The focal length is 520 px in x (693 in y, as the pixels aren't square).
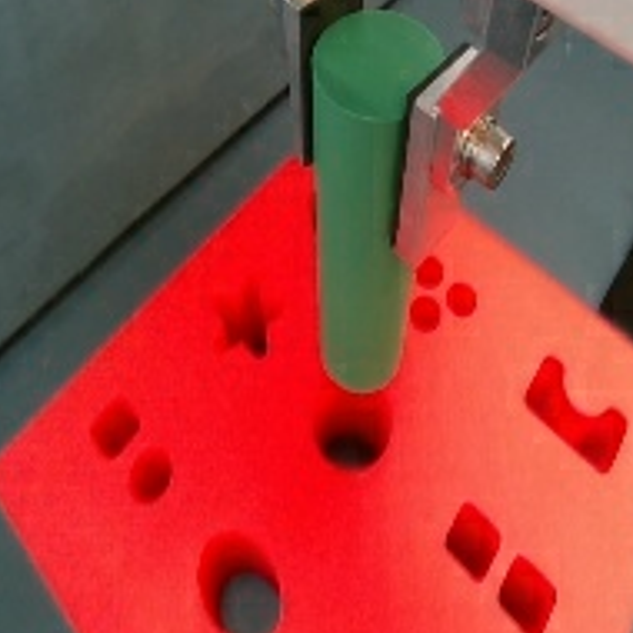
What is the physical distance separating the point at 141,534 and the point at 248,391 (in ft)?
0.203

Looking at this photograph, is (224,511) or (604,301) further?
(604,301)

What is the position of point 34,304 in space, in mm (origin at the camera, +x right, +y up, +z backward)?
(-165, 5, -311)

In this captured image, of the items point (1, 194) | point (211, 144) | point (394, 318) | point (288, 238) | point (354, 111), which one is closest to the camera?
point (354, 111)

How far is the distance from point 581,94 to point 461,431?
10.89 inches

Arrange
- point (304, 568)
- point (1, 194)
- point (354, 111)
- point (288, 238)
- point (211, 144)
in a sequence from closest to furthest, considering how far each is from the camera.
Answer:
point (354, 111), point (304, 568), point (288, 238), point (1, 194), point (211, 144)

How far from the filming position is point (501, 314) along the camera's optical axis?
0.831 feet

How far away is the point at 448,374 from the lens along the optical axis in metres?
0.240

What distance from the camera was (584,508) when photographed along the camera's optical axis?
0.213 metres

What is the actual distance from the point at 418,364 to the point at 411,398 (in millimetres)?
14

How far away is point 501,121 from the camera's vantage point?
0.382 metres

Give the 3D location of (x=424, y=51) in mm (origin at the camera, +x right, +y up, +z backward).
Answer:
(26, 49, -125)

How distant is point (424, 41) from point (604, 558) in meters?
0.171

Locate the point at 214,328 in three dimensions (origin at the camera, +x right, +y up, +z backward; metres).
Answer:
(-0.049, -0.004, -0.255)

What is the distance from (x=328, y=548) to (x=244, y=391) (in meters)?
0.065

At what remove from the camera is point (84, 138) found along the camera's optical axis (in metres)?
0.321

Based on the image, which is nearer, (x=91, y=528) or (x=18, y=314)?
(x=91, y=528)

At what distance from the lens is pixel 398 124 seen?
0.384 feet

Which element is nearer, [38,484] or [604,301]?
[38,484]

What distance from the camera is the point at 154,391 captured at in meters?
0.241

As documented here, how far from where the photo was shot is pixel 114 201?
333 mm

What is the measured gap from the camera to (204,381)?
243 mm
